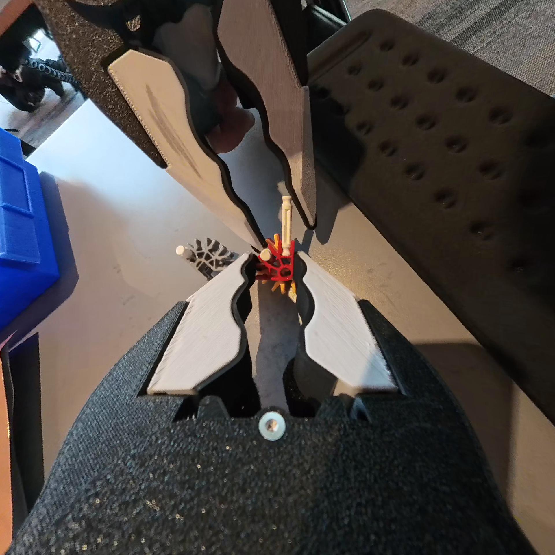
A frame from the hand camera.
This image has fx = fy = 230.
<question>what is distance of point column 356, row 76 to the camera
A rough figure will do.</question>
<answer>about 15 centimeters</answer>
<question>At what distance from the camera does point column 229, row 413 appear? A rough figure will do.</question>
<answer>about 14 centimeters</answer>
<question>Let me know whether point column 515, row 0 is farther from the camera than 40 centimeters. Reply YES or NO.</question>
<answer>YES</answer>
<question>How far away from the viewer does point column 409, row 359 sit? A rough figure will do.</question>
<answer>about 7 centimeters</answer>
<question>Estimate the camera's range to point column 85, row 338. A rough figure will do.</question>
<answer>about 20 centimeters</answer>
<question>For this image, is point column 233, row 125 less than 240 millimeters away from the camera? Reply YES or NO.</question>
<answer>YES</answer>
